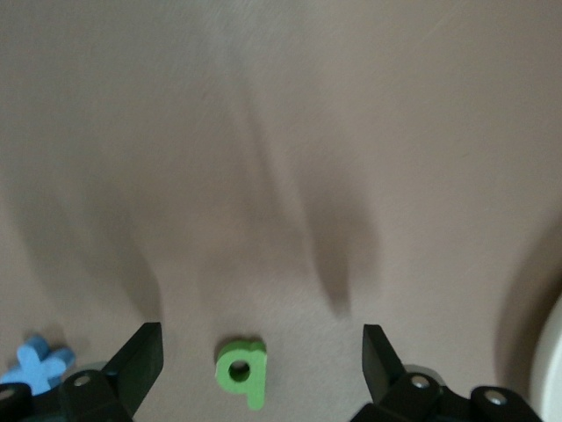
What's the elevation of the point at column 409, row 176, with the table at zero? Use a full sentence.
Relative to the table, the height of the point at column 409, row 176 is 0.000 m.
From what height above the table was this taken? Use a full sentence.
The camera is 0.153 m above the table.
